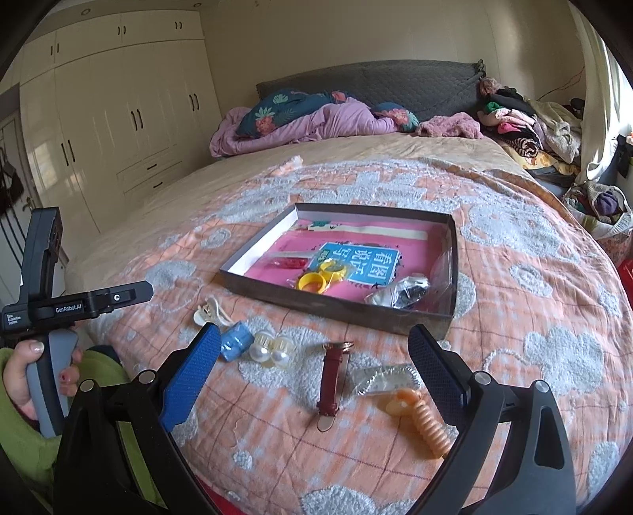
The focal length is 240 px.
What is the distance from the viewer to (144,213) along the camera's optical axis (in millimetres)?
917

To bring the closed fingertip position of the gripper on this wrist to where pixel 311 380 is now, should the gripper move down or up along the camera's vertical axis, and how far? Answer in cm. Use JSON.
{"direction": "down", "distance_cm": 8.4}

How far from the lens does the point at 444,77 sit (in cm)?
133.0

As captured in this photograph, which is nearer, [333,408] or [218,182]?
[333,408]

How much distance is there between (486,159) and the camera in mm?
747

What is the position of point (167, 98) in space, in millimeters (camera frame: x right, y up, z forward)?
(-1556, 1708, 1788)

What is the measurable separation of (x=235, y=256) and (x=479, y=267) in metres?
0.360

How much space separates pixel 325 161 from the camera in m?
0.947

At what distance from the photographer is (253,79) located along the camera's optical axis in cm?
210.7

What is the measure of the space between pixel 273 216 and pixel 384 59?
6.901 feet

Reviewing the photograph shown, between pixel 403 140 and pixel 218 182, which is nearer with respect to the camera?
pixel 218 182

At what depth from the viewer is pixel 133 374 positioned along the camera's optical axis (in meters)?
0.258

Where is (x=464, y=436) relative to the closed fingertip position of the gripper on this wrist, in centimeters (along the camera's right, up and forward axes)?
(3.9, -1.1, -8.7)

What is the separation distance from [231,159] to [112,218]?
50.41 inches

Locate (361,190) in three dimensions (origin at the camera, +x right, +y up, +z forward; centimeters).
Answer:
(11.3, 16.9, 56.9)

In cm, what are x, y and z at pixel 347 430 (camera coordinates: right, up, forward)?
(2.9, -14.9, 17.4)

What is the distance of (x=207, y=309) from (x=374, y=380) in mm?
214

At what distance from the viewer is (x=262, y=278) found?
0.360 m

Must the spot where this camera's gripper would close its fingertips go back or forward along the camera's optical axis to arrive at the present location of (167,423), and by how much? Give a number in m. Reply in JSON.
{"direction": "back", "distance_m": 0.073}

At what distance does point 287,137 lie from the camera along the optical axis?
4.902 ft

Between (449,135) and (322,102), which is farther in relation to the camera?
(322,102)

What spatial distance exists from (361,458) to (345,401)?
61 millimetres

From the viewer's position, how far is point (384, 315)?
0.234 m

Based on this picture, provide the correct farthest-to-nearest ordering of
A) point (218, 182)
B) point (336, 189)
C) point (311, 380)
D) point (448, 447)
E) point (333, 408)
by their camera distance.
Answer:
point (218, 182) → point (336, 189) → point (311, 380) → point (333, 408) → point (448, 447)

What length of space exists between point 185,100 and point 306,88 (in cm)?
138.4

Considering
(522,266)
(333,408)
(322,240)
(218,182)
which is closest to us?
(333,408)

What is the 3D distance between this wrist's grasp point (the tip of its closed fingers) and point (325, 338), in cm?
14.3
